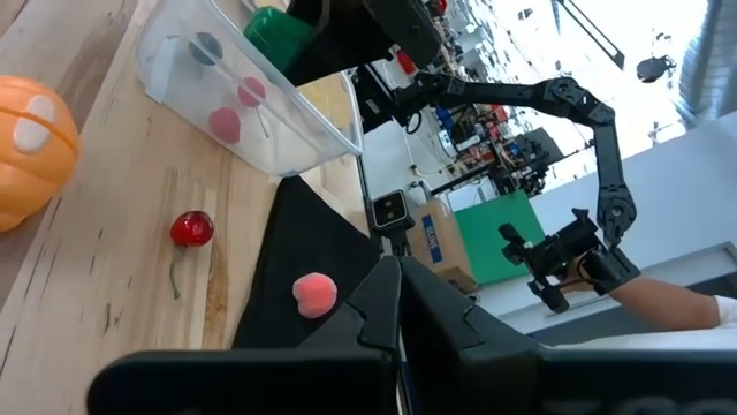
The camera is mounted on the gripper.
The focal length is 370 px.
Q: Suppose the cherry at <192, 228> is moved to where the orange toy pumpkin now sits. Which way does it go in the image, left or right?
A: Left
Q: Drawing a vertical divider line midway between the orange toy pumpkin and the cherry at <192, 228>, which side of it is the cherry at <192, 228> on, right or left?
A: Right
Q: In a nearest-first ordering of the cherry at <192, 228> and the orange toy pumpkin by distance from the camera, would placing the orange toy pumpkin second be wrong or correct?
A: Wrong
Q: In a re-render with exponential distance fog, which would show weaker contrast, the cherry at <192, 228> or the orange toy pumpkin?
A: The cherry
